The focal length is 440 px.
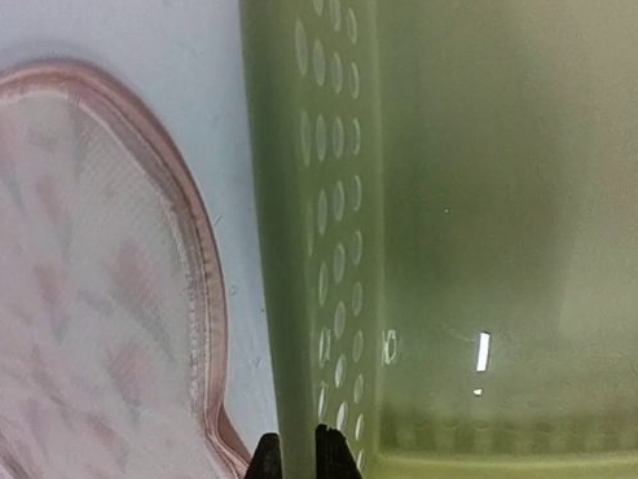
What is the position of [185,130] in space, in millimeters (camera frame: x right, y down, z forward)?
(-48, -40, 153)

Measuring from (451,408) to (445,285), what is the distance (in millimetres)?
45

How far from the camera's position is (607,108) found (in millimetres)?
109

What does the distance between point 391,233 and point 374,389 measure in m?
0.05

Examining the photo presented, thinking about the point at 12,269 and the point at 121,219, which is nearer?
the point at 121,219

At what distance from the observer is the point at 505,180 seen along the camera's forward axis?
4.86 inches

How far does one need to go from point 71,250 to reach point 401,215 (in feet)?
0.47

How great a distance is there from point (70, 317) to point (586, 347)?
0.707ft

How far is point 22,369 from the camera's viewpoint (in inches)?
8.31

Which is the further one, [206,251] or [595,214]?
[206,251]

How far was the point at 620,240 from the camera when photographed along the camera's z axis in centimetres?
11.5

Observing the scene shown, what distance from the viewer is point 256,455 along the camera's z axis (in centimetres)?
8.2

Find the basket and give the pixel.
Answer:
[321, 212]

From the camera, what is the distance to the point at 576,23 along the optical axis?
4.17 inches

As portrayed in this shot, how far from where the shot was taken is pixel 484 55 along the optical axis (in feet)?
0.39

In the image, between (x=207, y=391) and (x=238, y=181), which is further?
(x=207, y=391)

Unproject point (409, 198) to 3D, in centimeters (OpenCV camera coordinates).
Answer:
(2.8, -1.2, 13.4)

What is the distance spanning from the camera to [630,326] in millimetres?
119
